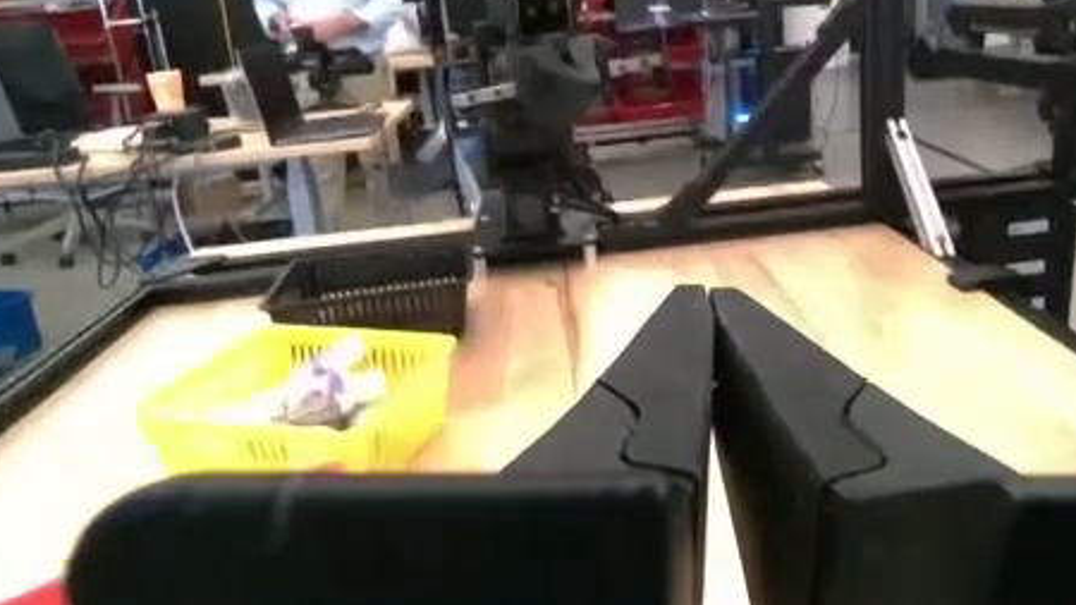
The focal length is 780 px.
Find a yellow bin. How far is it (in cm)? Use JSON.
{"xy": [206, 445], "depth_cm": 41.2}
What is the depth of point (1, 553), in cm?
39.8
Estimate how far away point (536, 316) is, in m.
0.64
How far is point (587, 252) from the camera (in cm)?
75.4
